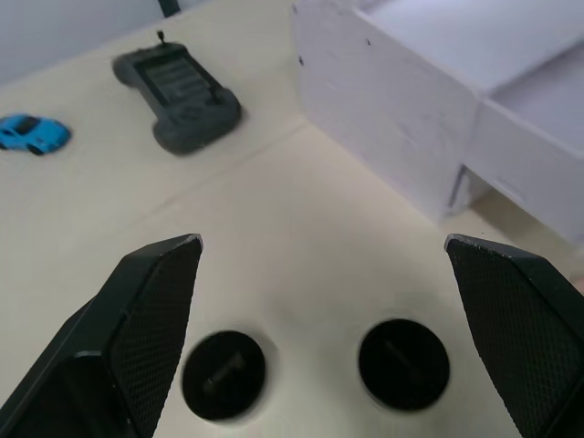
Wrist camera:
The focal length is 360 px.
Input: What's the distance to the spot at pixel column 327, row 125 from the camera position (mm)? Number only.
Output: 347
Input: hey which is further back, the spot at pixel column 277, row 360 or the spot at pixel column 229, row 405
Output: spot at pixel column 277, row 360
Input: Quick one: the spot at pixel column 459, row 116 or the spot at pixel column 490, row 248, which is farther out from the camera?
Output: spot at pixel column 459, row 116
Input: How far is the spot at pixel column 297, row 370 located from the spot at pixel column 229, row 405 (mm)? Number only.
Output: 49
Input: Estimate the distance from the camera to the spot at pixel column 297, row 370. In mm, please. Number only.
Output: 227
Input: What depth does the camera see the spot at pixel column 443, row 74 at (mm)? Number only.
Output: 199
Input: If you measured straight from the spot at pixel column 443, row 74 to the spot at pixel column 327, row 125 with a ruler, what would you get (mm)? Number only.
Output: 156
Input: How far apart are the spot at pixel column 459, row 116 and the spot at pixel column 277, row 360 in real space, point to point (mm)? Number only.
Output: 186
